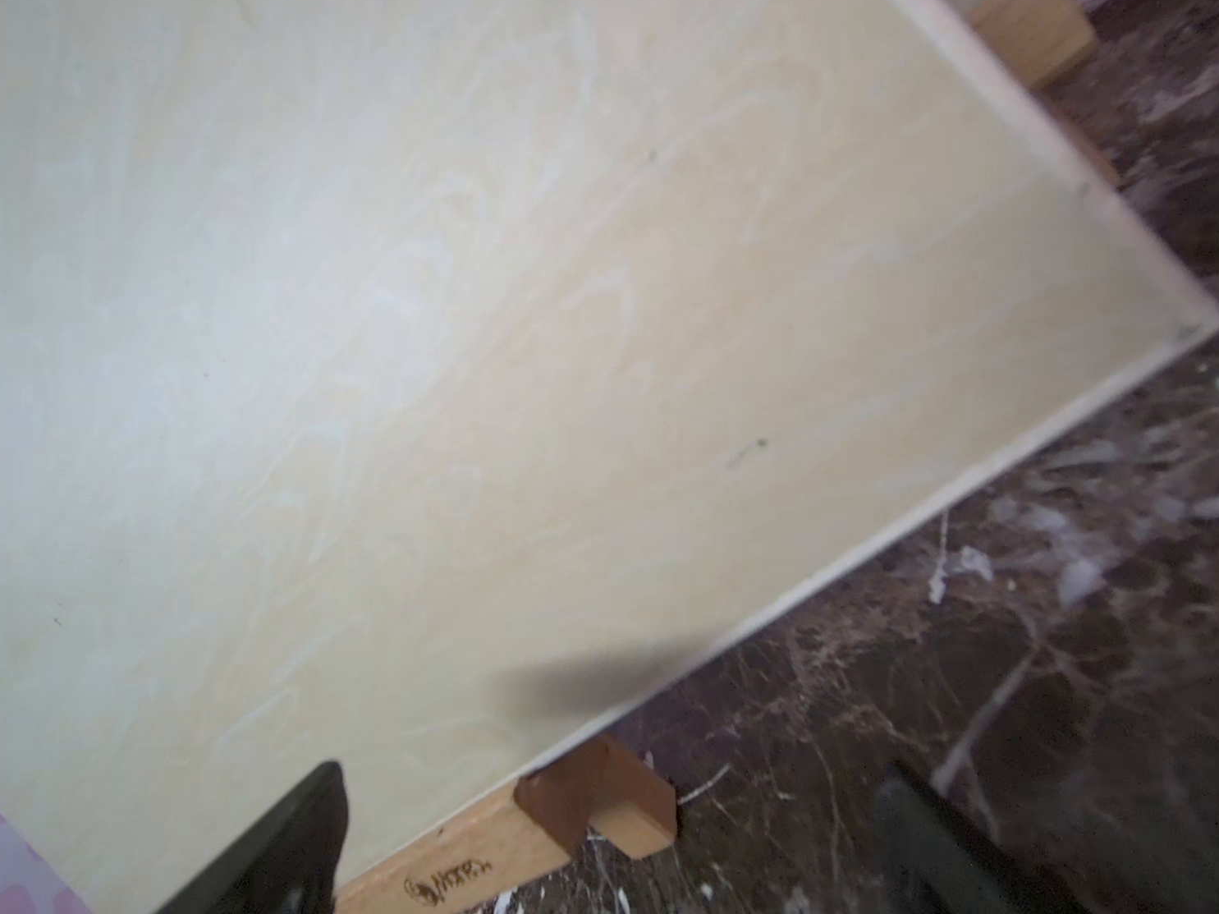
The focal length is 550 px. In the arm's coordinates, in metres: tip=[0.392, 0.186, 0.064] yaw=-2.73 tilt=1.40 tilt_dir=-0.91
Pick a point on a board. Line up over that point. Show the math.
Board: pixel (427, 306)
Where the gripper would land: (861, 808)
Error right in the picture: about 0.017 m (measured parallel to the ground, though from here the point appears left of the landing spot)
Error up in the picture: about 0.051 m
Picture right, in the arm's axes = (cos(yaw), sin(yaw)) = (cos(-2.73), sin(-2.73)) = (-0.916, -0.400)
Picture up, in the arm's axes = (-sin(yaw), cos(yaw)) = (0.400, -0.916)
Move = error right * picture right + error up * picture up = 0.017 * (-0.916, -0.400) + 0.051 * (0.400, -0.916) = (0.005, -0.054) m
New position = tip + move = (0.392, 0.186) + (0.005, -0.054) = (0.397, 0.132) m
Distance to move = sqrt(0.005^2 + (-0.054)^2) = 0.054 m
Lined up before moving (within 0.02 m)? 0.054 >= 0.02, so no
